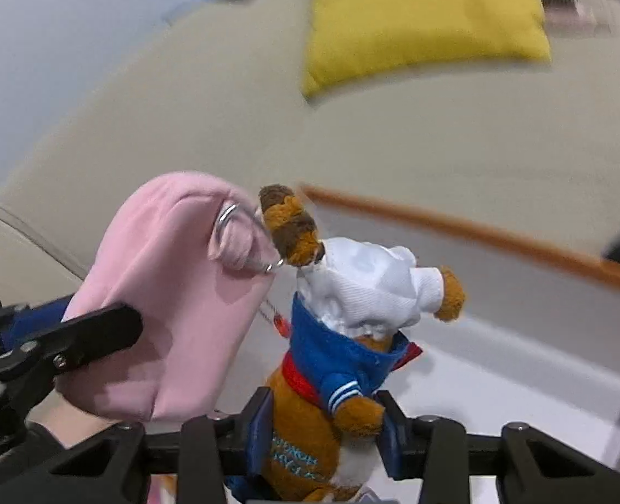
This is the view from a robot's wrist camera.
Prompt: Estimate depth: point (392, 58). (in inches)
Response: 24 in

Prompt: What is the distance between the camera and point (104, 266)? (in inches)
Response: 6 in

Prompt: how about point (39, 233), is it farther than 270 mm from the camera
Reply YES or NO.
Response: YES

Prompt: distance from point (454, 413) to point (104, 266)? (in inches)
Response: 10 in

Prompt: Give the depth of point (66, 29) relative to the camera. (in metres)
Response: 0.62 m

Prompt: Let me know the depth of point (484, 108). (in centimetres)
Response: 48 cm

